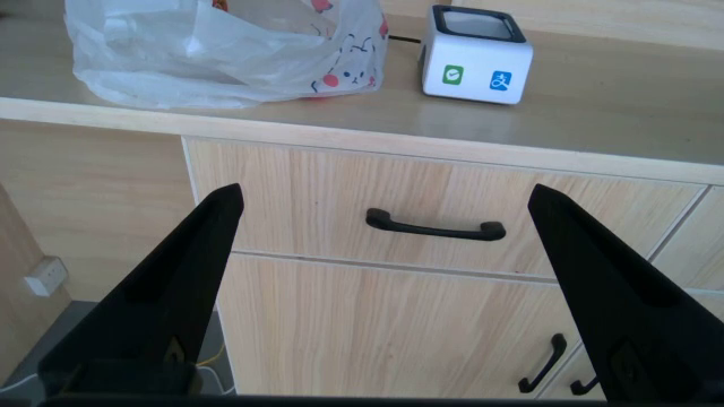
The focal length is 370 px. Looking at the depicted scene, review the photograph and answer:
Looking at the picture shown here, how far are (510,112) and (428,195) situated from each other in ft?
0.353

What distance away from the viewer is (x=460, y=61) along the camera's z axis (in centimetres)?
33.2

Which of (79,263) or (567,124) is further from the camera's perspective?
(79,263)

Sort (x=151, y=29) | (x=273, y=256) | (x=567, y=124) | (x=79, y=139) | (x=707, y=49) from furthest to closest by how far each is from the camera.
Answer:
(x=79, y=139)
(x=707, y=49)
(x=273, y=256)
(x=567, y=124)
(x=151, y=29)

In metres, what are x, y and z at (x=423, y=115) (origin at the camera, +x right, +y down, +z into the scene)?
(0.056, -0.087, 0.319)

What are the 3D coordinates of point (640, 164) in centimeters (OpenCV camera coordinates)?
(24.0, -4.5, 30.9)

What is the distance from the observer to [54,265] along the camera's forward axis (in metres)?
1.058

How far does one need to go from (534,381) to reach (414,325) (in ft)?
0.688

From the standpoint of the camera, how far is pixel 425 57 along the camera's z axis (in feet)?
1.152

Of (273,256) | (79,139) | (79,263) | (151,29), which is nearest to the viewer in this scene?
(151,29)

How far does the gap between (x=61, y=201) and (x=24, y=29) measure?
2.256ft

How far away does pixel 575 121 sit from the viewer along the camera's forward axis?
331 mm

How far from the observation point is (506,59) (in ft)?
1.087

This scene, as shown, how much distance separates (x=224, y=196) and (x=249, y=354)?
1.498 feet

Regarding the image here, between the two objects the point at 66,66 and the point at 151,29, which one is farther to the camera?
the point at 66,66

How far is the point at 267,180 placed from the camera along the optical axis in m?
0.329

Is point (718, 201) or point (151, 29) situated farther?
point (718, 201)

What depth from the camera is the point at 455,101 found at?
345 millimetres

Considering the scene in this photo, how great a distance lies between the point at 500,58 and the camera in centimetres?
33.1

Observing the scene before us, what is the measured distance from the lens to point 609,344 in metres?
0.087

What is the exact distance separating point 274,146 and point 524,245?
0.864ft

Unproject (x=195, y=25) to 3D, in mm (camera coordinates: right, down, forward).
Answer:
(-113, -133, 252)

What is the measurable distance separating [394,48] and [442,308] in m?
0.310
